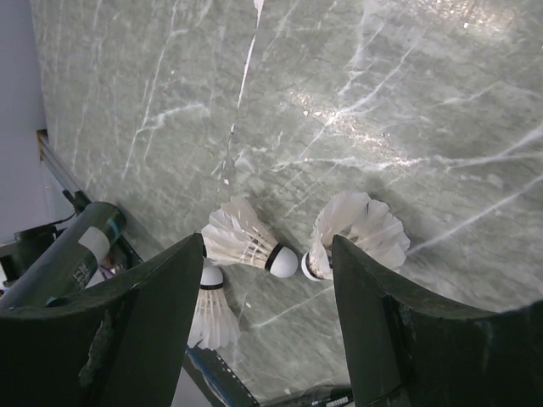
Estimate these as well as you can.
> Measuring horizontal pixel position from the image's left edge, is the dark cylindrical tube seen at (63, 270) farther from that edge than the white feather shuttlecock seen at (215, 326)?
No
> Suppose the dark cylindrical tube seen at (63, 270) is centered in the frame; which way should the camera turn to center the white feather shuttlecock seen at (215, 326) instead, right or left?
Right
